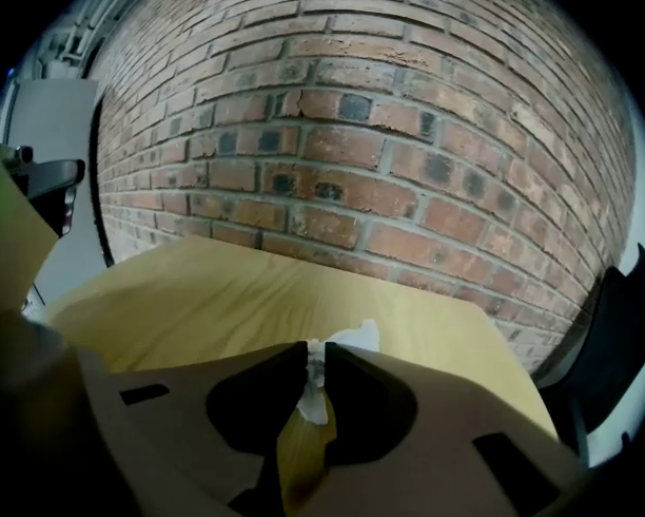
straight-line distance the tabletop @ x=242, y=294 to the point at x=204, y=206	9.2 in
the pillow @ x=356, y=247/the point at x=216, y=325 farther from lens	Not in this picture
